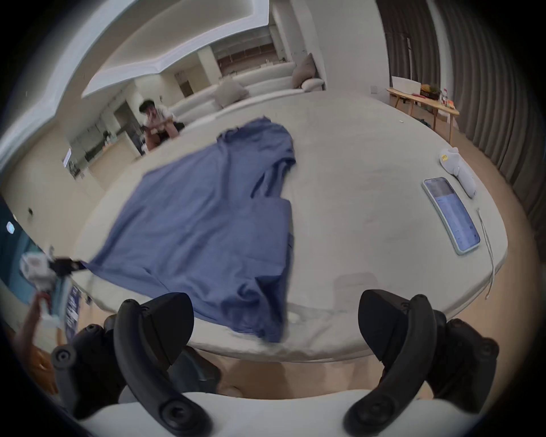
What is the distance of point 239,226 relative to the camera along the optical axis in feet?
0.838

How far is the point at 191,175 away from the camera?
16.20 inches

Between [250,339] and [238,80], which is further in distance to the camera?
[238,80]

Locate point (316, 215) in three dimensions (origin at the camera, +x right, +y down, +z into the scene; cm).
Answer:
(6.7, -0.5, 24.2)

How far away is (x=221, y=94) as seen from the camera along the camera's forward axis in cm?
175.0

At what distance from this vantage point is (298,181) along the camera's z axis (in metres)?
0.295

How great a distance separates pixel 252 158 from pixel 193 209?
0.182 meters

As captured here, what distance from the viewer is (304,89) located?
4.614ft

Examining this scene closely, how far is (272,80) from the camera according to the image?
1.708 m

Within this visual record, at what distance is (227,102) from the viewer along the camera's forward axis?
1817 mm

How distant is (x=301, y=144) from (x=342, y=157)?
0.117 m

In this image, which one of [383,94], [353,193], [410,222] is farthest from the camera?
[383,94]

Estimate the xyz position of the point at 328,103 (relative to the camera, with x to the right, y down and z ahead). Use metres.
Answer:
(0.250, -0.519, 0.581)

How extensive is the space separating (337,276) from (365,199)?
0.445ft

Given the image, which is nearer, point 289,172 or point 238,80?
point 289,172

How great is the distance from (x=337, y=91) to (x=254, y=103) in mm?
1138

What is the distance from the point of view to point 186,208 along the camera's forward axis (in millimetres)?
327

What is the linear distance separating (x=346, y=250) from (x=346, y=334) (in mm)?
107

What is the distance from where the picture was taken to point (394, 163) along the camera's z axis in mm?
265

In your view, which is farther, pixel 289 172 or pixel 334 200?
pixel 289 172

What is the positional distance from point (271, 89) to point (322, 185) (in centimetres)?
225.4

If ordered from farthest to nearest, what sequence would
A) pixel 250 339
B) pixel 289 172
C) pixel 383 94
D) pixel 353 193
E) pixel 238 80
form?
pixel 238 80
pixel 383 94
pixel 289 172
pixel 353 193
pixel 250 339

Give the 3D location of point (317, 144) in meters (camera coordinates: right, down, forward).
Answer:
(0.109, -0.181, 0.362)
